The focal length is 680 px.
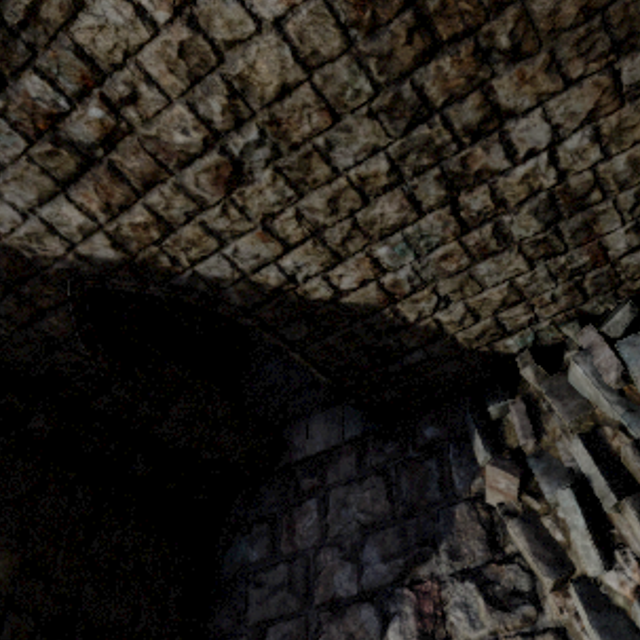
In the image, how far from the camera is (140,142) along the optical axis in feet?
20.3

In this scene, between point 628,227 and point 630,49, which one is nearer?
point 630,49

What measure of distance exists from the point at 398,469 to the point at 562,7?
5732 millimetres

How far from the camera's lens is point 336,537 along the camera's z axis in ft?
29.0

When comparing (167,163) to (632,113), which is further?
(167,163)

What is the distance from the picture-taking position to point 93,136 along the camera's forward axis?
20.4 feet

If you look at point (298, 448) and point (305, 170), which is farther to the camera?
point (298, 448)

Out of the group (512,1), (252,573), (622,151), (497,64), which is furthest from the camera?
(252,573)

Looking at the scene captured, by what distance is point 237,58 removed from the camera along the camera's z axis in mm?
5567

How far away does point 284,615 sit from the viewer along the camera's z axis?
871 cm

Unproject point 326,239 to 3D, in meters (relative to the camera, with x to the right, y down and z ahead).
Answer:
(0.11, -0.76, 6.87)

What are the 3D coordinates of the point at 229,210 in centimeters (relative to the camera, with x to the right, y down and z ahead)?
(-79, -98, 666)

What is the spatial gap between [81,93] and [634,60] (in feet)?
14.3

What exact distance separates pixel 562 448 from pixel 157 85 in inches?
197

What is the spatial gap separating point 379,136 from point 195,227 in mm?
2007

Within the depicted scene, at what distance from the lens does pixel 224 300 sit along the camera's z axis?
25.0ft

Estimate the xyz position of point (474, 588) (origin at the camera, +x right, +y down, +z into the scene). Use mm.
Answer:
(1725, 3009, 7098)

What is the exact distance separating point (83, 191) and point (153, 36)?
167cm

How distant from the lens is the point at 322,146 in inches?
239

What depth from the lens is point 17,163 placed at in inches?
256

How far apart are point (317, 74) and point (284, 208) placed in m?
1.38

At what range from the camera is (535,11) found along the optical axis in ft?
16.6

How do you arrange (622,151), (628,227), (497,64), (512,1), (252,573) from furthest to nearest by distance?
(252,573)
(628,227)
(622,151)
(497,64)
(512,1)
